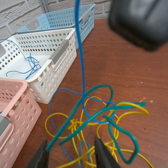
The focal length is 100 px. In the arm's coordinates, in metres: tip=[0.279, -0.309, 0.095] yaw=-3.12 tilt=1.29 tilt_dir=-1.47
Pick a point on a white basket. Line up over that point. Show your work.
White basket: pixel (55, 78)
Where the gripper would land: (88, 162)
Error right in the image: about -0.056 m
Error up in the image: about 0.151 m
Image right, in the arm's axes = (cos(yaw), sin(yaw)) = (cos(-3.12), sin(-3.12)) = (-1.000, -0.022)
Image up, in the arm's axes = (-sin(yaw), cos(yaw)) = (0.022, -1.000)
Move = error right * image right + error up * image up = -0.056 * (-1.000, -0.022) + 0.151 * (0.022, -1.000) = (0.059, -0.150) m
Target = tip + move = (0.279, -0.309) + (0.059, -0.150) = (0.338, -0.459) m
Distance to move = sqrt(0.059^2 + (-0.150)^2) = 0.161 m
Already lined up (within 0.02 m)? 0.161 >= 0.02, so no
